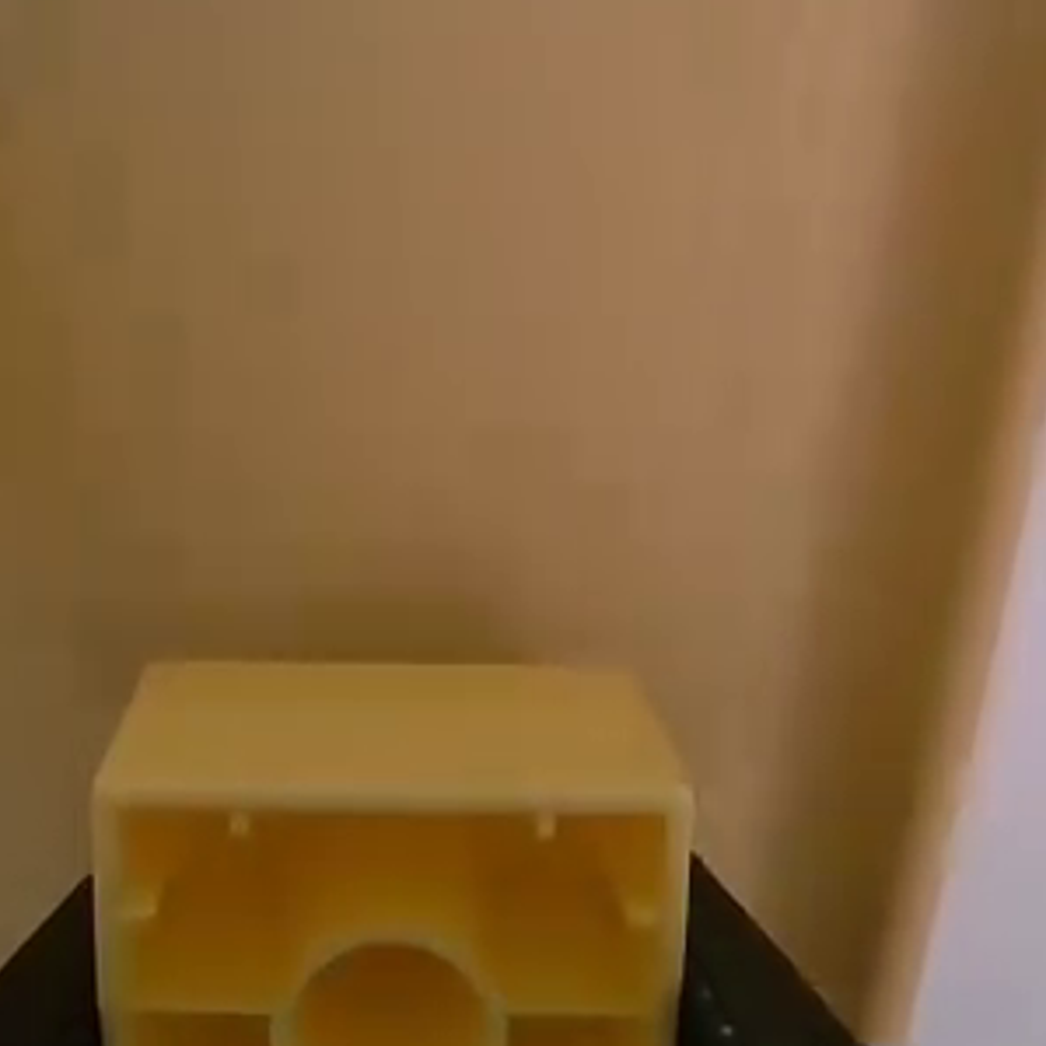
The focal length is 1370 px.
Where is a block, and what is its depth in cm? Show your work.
Pixel: (397, 883)
Opposite edges: (99, 965), (680, 965)
Size in the image = 680 − 99 = 581 px
Real size ≈ 3.1 cm
Depth = focal length × real size ÷ size in the image = 1370 × 3.1 ÷ 581 = 7.3 cm
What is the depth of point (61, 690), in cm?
10.1
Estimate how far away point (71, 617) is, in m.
0.100
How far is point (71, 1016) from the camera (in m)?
0.071
